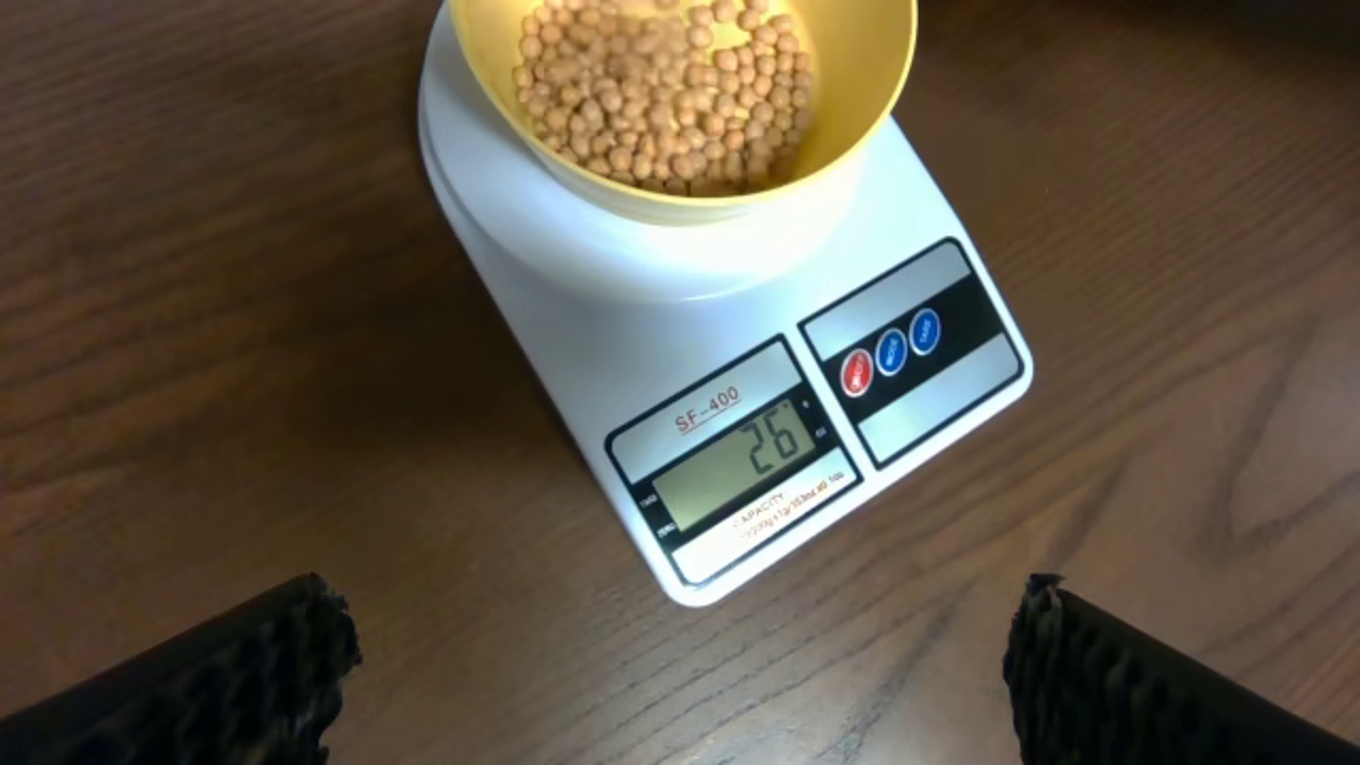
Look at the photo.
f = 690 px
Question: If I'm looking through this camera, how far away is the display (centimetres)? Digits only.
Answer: 22.1

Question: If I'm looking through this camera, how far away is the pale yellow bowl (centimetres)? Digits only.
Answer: 19.0

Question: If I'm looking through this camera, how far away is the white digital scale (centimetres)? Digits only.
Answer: 22.1

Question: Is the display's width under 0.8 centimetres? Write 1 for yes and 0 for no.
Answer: 0

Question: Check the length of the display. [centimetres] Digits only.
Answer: 5.1

